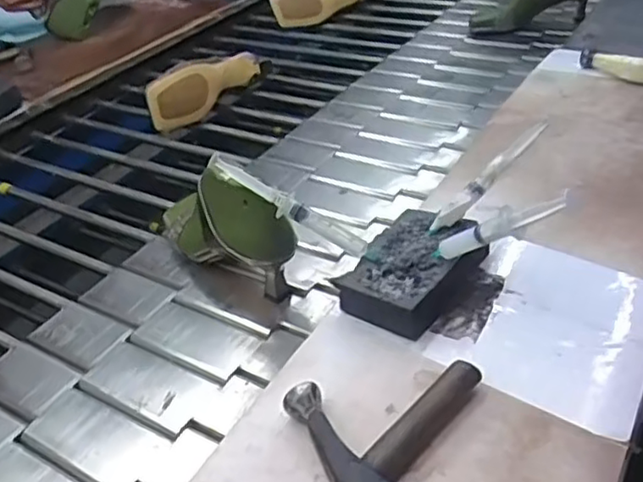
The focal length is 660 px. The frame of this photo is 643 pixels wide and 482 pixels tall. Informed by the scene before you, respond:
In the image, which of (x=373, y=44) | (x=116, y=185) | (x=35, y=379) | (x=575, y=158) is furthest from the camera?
(x=373, y=44)

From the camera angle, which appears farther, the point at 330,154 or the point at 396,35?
the point at 396,35

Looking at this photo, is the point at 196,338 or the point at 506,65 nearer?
the point at 196,338

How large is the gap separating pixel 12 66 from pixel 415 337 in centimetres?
99.4

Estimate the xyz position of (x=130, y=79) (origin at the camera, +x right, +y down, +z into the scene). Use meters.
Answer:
(-0.355, -0.301, 1.239)

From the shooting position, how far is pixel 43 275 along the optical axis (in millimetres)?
1107

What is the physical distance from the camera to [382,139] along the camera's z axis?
931 mm

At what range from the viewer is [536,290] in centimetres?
55.2

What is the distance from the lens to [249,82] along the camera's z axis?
1082 millimetres

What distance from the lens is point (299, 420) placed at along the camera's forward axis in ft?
1.53

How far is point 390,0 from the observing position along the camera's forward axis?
4.799 feet

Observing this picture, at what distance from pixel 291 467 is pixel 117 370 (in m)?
0.24

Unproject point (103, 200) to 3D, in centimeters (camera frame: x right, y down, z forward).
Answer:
(-29.3, -5.5, 90.2)

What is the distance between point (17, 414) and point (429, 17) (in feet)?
3.47

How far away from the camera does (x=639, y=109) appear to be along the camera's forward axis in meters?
0.78

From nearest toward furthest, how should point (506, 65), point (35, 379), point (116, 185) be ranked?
point (35, 379)
point (116, 185)
point (506, 65)

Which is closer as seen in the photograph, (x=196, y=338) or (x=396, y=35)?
(x=196, y=338)

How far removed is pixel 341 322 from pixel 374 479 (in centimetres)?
17.1

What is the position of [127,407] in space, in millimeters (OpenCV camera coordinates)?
(-169, 145, 586)

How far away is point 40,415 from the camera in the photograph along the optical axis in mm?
581

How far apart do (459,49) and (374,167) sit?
1.376 feet

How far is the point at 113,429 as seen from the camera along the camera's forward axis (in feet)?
1.87
